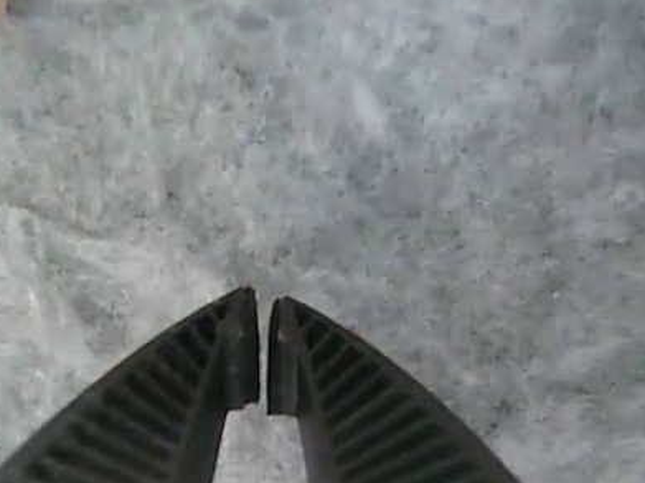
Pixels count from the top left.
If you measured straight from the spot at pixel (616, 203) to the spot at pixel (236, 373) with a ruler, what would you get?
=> about 78mm
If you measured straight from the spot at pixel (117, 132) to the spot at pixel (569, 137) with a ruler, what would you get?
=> about 82mm
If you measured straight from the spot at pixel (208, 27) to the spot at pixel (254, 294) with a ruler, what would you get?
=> about 48mm
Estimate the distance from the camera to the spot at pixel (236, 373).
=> about 117mm
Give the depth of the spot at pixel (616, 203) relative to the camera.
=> about 141mm
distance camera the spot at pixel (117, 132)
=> about 129mm
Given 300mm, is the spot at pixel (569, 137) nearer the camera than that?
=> yes
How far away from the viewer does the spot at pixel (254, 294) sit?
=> about 135mm
